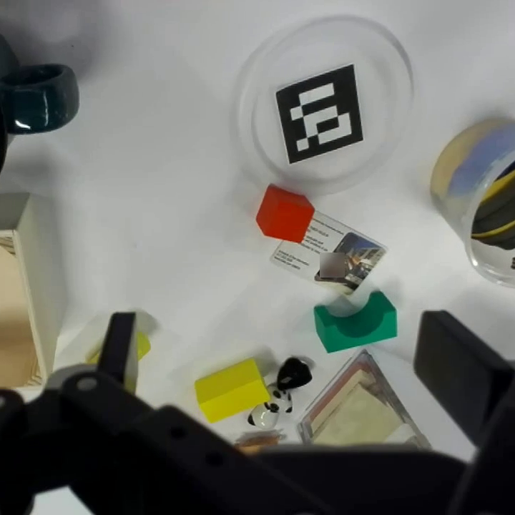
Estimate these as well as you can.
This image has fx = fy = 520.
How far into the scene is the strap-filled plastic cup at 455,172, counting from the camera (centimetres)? approx. 36.4 cm
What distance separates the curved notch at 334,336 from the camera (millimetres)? approx. 433 mm
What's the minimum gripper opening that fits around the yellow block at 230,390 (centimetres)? approx. 3.9 cm
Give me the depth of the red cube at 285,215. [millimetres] approx. 373 mm
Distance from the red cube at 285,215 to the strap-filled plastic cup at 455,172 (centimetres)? approx. 12.1 cm
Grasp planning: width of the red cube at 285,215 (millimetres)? approx. 39 mm
